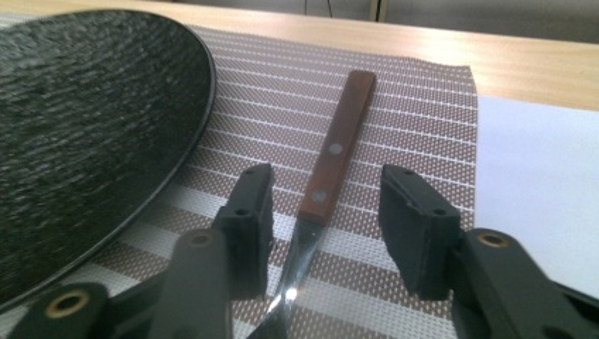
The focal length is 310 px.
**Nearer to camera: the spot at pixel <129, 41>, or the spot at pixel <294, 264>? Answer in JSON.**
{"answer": "spot at pixel <294, 264>"}

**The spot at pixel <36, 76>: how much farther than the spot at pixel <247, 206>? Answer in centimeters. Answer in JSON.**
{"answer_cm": 11.0}

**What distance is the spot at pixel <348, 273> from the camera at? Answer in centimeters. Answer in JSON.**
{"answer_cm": 11.4}

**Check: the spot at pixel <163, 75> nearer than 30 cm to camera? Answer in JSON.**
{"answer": true}

